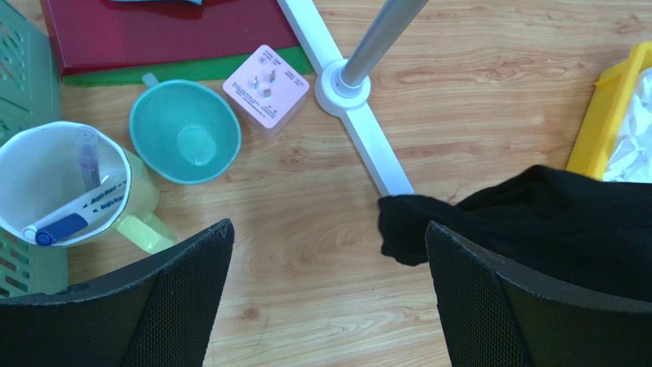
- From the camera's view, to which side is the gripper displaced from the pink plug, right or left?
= right
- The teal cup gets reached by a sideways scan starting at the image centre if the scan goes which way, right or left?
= left
